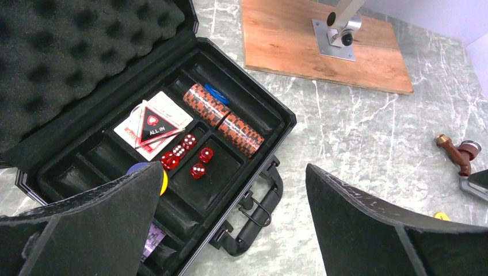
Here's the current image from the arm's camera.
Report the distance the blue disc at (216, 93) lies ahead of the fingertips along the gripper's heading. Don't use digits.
Twenty-four centimetres.

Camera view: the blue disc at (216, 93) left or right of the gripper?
Left.

